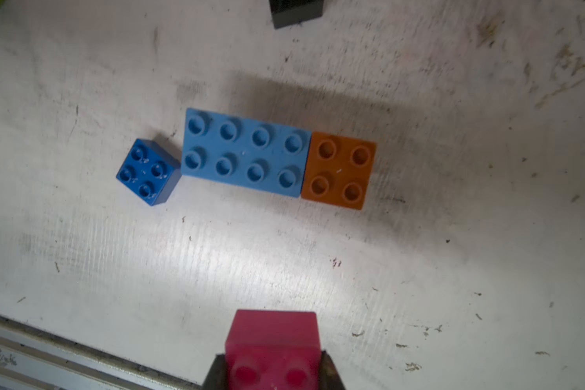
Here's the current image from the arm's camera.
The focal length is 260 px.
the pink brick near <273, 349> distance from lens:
89 mm
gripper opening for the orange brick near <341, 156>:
31 mm
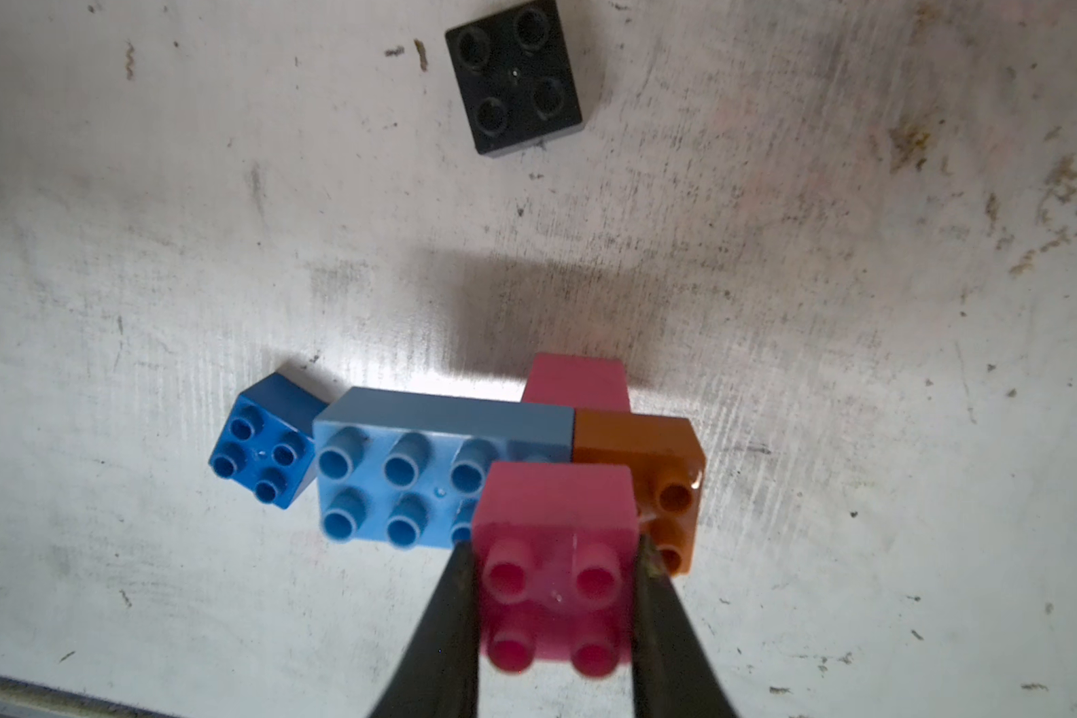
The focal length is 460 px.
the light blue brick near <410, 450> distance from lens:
107 mm
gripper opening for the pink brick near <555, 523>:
29 mm
